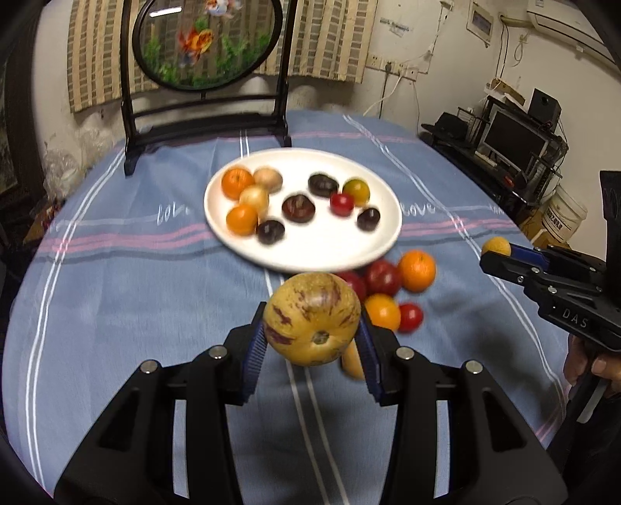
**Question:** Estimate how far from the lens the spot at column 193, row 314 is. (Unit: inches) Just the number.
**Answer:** 7.7

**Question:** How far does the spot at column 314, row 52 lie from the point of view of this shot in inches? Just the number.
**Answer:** 30.8

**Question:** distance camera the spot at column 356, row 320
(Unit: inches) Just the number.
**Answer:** 3.8

